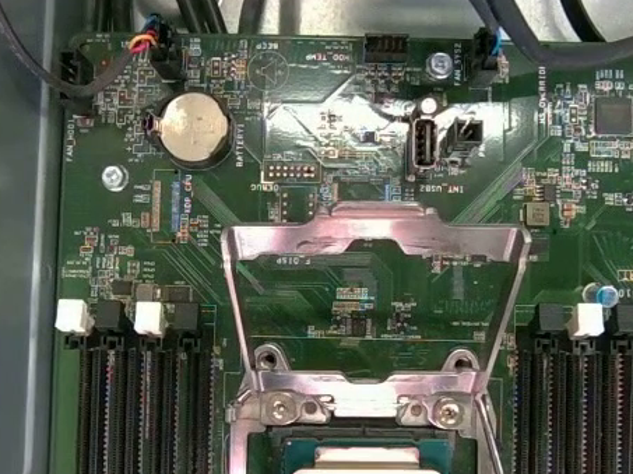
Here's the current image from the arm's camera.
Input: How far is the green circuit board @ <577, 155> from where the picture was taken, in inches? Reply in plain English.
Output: The green circuit board @ <577, 155> appears at a camera distance of 6.4 in.
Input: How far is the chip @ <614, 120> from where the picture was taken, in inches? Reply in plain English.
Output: The chip @ <614, 120> appears at a camera distance of 6.4 in.
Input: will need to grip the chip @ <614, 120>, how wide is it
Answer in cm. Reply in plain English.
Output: The chip @ <614, 120> has a width of 1.1 cm.
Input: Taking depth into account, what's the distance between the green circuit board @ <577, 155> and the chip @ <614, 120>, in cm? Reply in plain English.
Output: The segment joining the green circuit board @ <577, 155> and the chip @ <614, 120> has a length of 1.5 cm.
